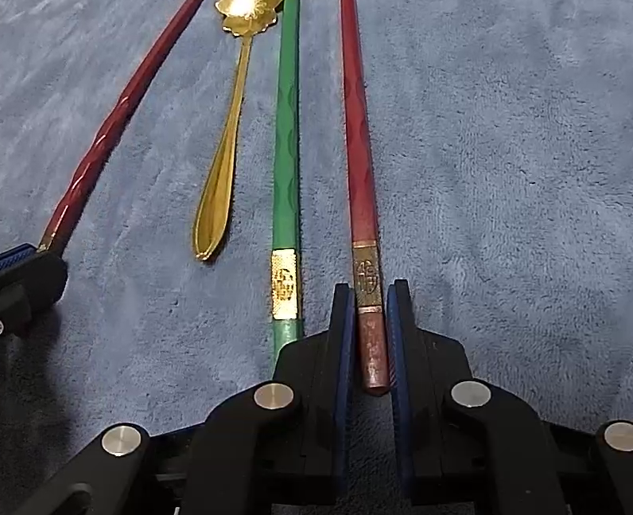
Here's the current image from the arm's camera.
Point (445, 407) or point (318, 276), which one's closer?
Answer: Point (445, 407) is nearer the lens.
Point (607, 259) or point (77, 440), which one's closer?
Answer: Point (607, 259) is nearer the lens.
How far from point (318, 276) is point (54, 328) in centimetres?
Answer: Best guess: 9.6 cm.
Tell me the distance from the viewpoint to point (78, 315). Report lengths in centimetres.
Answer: That's 15.3 cm.
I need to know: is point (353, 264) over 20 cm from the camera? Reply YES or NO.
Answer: NO
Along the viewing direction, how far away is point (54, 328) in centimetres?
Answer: Around 15.4 cm.
